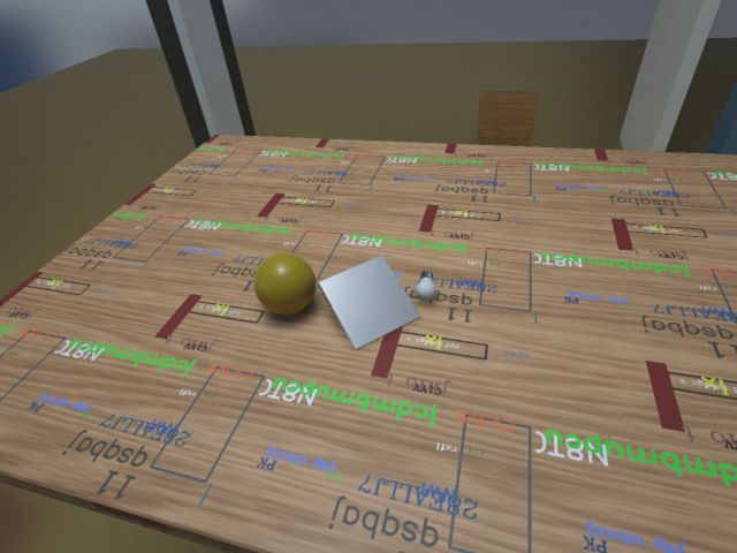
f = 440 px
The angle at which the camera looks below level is 40°.
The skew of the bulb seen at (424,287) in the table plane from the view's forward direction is 11°.
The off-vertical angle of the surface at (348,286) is 62°.
